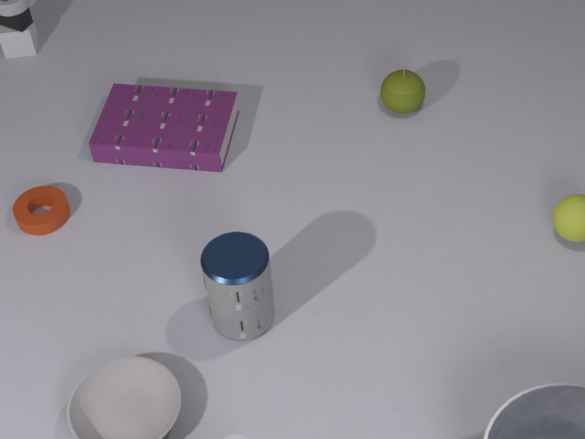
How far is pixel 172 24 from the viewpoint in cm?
151.1

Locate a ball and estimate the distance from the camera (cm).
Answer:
[570, 217], 115.2 cm

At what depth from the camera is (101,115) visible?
1.327 m

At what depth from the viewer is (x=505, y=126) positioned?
1328 millimetres

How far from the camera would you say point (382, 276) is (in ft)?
3.830

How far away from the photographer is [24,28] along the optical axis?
144.0cm

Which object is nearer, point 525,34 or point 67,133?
point 67,133

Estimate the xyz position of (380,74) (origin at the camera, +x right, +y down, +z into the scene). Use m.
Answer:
(0.126, -0.207, 1.411)

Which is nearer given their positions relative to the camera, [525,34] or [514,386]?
[514,386]

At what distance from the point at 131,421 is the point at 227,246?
210 mm

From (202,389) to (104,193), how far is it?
333 mm

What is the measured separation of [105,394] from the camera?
3.508 ft

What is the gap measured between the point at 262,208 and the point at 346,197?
0.108 m

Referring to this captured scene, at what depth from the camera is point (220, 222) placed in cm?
123.6

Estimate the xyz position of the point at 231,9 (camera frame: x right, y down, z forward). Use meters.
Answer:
(-0.095, -0.325, 1.529)

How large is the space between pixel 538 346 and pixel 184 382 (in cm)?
39.2

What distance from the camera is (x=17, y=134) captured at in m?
1.362

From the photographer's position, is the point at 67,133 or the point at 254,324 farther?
the point at 67,133
